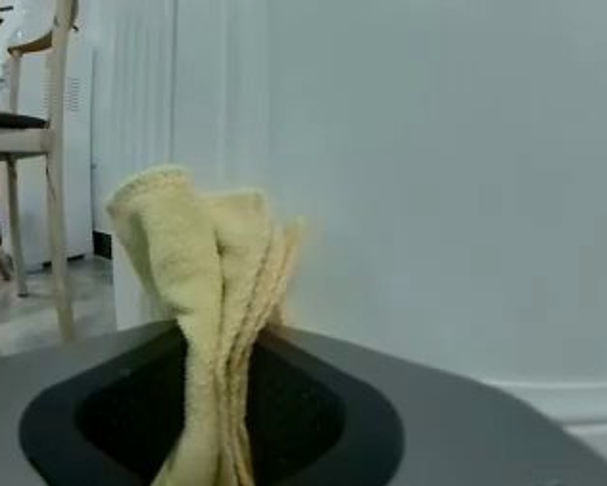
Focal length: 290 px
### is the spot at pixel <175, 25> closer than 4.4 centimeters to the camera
no

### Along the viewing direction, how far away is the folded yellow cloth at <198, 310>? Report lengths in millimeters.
about 95 millimeters

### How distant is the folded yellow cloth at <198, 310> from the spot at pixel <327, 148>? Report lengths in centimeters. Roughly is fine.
about 8 centimeters

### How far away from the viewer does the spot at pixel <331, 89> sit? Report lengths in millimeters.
about 102 millimeters

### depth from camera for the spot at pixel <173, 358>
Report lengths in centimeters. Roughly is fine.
about 9 centimeters

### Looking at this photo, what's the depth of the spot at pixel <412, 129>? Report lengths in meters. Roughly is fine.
about 0.10 meters

